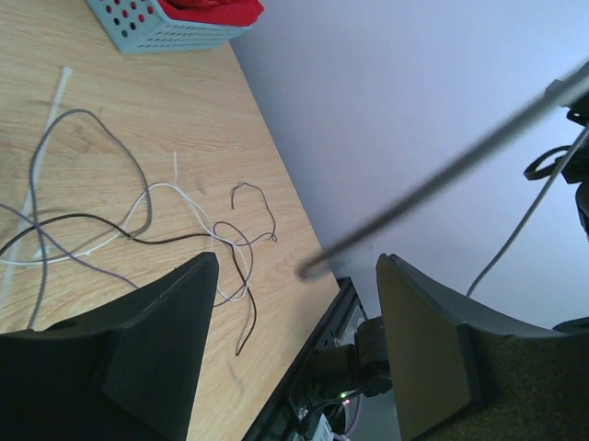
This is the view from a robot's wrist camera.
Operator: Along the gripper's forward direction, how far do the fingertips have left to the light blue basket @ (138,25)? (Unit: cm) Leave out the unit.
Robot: 35
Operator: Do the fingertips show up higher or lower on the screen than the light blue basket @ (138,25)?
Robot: Lower.
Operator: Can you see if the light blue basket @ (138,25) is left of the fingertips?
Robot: Yes.
